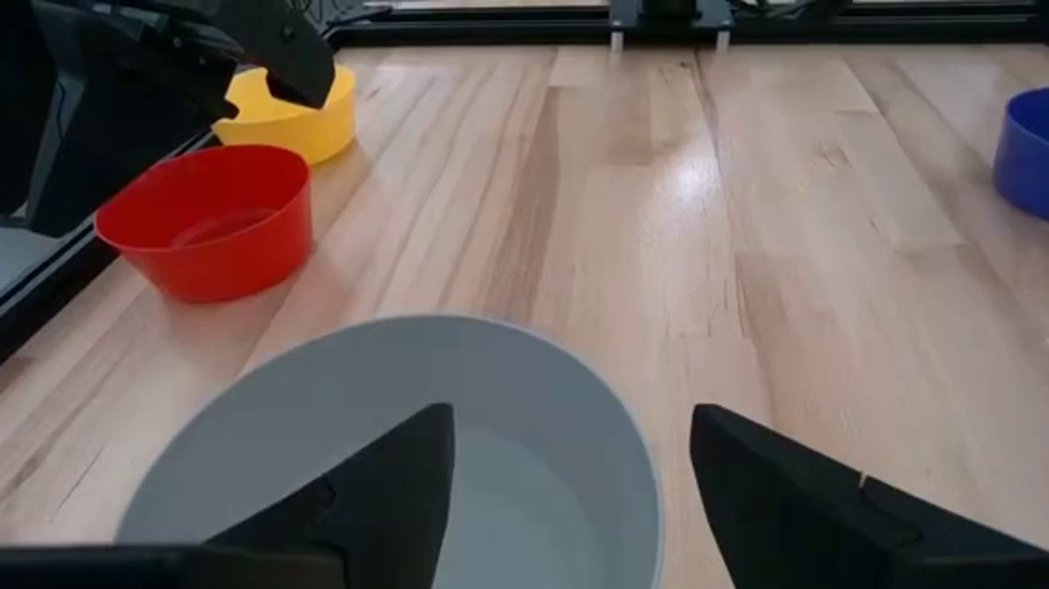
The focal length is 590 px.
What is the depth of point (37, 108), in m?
0.21
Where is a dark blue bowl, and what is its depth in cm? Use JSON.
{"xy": [1040, 184], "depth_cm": 34.5}
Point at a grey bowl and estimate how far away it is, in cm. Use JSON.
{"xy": [551, 551], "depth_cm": 21.3}
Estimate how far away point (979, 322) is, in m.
0.29
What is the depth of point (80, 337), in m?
0.32
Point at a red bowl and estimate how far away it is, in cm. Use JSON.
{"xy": [209, 220], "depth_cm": 39.2}
